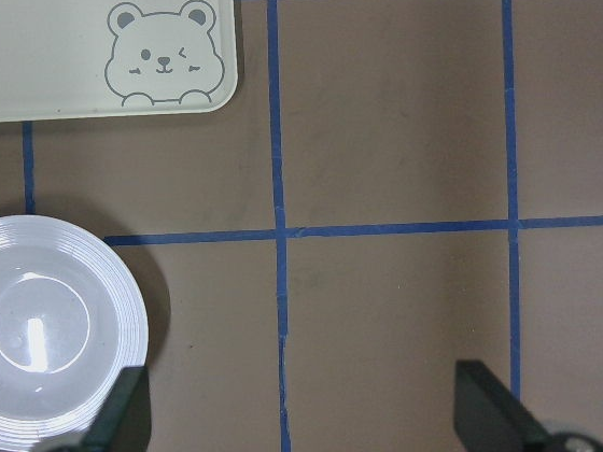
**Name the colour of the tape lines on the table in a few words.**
Dark blue

**Relative to the gripper, how far over to the left or right is the round plate located at <24, 344>? I need it in cm.**
24.5 cm left

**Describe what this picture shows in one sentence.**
A brown surface marked with a grid of blue tape holds a pale round plate at the left and part of a white tray with a winking bear drawing at the top left, with dark gripper fingers at the bottom edge.

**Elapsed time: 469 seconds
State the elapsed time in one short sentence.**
The elapsed time is 469 seconds.

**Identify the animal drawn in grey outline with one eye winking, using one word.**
Bear

**if the hand moves 20 cm straight ahead, does it still fall short of the round plate located at <24, 344>
(Y/N)**
Y

